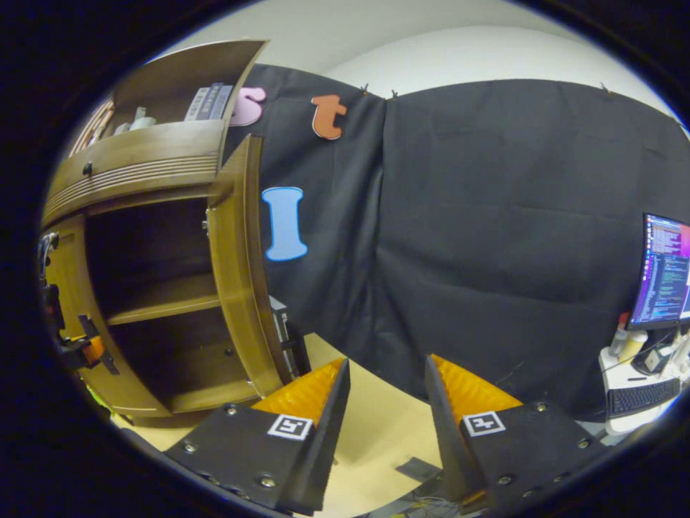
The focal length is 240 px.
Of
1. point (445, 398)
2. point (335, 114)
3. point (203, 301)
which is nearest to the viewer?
point (445, 398)

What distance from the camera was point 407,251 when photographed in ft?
3.34

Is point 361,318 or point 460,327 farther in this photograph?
point 361,318

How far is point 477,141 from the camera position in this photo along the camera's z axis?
710mm

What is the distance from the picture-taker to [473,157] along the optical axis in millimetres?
738

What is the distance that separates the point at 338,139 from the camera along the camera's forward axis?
1.07 metres

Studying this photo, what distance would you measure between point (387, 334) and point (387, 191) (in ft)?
2.91

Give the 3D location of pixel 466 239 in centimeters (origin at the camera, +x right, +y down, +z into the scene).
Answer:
(45.7, -8.9, 78.5)

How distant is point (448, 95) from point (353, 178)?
2.378 feet

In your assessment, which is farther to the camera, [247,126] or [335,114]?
[335,114]

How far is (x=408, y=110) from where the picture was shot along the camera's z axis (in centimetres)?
102.8

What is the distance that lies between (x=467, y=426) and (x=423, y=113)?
1.34m

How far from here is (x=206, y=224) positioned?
35.2 centimetres

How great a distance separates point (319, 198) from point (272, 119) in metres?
0.50

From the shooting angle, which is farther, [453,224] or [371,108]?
[371,108]

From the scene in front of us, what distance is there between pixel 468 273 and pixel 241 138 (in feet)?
3.64

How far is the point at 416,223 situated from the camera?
0.99 m

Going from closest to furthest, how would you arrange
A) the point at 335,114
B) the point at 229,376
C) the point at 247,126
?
the point at 229,376 < the point at 247,126 < the point at 335,114

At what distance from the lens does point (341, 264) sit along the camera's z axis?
1121 millimetres

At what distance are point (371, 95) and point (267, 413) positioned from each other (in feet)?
5.54

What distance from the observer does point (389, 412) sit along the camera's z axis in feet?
1.46

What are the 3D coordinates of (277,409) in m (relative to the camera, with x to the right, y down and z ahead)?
(-0.035, 0.077, 0.081)

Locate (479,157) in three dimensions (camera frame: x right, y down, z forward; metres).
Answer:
(0.509, -0.466, 0.717)
